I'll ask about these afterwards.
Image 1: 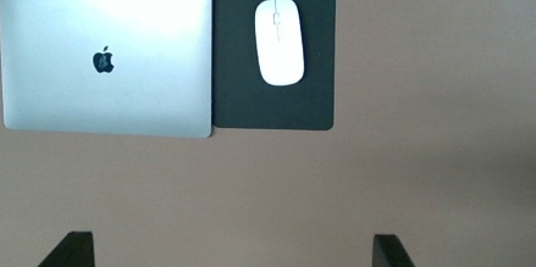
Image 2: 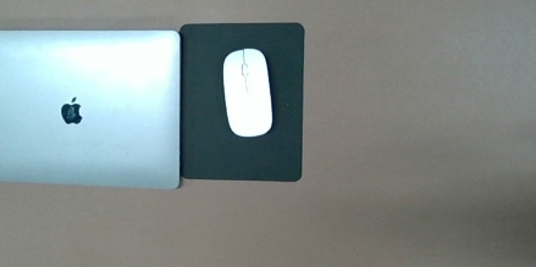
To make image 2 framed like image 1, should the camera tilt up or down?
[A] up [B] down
B
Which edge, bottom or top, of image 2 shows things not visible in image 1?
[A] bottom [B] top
B
